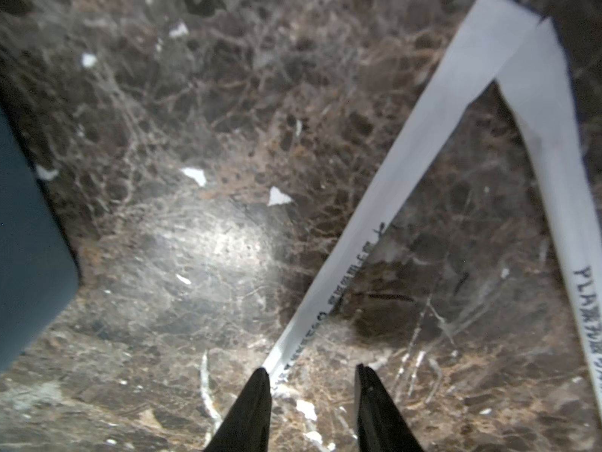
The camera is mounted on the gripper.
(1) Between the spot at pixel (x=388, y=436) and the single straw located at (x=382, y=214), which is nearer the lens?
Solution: the spot at pixel (x=388, y=436)
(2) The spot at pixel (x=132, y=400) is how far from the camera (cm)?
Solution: about 13.3 cm
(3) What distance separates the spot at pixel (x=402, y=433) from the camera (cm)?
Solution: about 6.0 cm
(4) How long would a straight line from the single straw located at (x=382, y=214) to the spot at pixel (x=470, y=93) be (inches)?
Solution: about 1.5 in
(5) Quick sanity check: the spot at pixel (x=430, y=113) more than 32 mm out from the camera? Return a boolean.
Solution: true
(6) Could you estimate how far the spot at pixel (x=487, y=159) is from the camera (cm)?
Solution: about 7.5 cm
